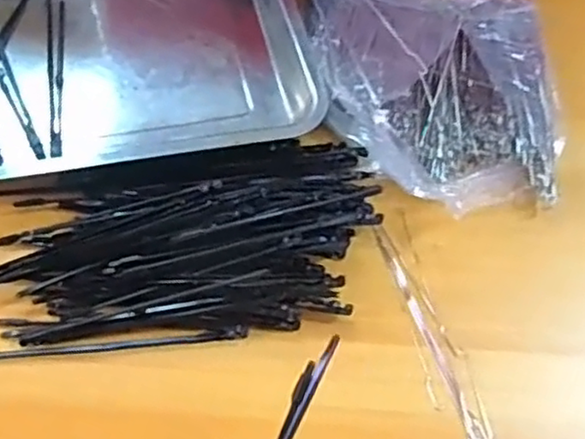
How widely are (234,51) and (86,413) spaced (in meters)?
0.328

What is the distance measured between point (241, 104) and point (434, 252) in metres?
0.192

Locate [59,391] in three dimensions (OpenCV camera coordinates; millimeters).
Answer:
(-157, 117, 426)

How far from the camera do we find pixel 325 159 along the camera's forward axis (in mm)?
526

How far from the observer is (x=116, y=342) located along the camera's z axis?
0.447 metres

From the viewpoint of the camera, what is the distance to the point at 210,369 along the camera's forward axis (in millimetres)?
447

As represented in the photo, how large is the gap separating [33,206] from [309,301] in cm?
21.9

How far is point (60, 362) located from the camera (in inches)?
17.10

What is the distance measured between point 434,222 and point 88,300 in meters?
0.265

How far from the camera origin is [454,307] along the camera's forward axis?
0.501m

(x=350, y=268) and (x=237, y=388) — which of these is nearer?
(x=237, y=388)

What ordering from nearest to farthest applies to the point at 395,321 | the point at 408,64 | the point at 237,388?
the point at 237,388
the point at 395,321
the point at 408,64

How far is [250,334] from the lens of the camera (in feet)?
1.534

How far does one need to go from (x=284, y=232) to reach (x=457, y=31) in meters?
0.241

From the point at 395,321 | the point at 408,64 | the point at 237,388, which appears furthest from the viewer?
the point at 408,64

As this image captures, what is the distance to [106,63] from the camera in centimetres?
55.4

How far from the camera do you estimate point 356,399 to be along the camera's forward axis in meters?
0.464

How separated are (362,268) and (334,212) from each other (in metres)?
0.048

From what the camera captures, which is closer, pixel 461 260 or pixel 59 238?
pixel 59 238

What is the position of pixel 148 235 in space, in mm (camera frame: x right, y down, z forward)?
(-101, 11, 455)

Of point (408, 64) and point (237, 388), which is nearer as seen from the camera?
point (237, 388)

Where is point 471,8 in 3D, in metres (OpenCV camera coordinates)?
(0.143, -0.174, 0.583)

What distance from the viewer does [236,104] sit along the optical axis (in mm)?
551
